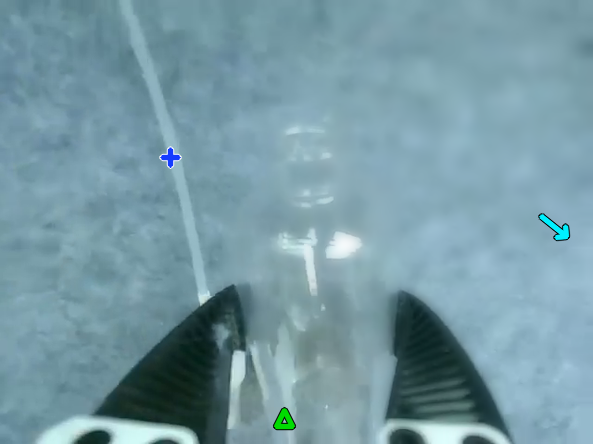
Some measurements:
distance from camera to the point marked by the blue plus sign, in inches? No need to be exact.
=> Its depth is about 5 in.
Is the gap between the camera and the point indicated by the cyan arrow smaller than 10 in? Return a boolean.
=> true
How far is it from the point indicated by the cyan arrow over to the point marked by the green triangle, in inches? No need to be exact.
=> I'd say 5 in.
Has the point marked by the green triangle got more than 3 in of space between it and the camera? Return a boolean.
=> true
